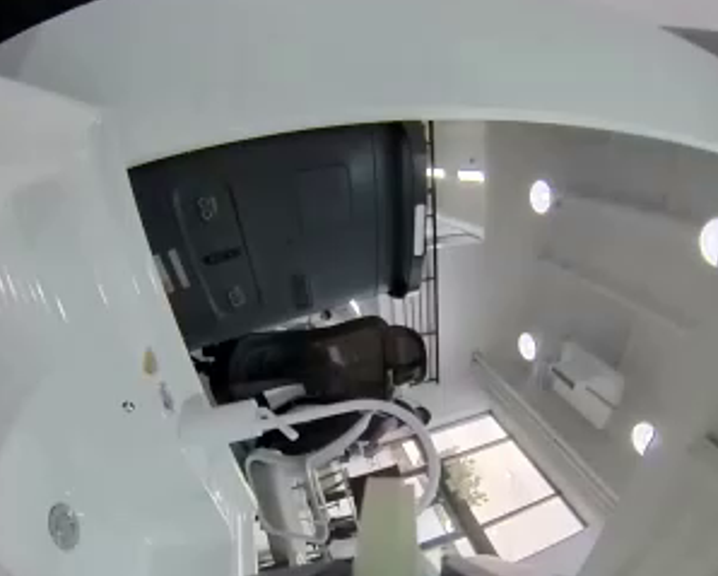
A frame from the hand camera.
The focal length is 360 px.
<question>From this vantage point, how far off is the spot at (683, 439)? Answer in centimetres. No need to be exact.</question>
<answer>148</answer>
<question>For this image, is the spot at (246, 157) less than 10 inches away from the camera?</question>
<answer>no</answer>
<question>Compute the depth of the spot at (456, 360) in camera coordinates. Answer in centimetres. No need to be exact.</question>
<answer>744</answer>
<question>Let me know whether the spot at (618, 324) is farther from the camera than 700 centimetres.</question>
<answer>no</answer>
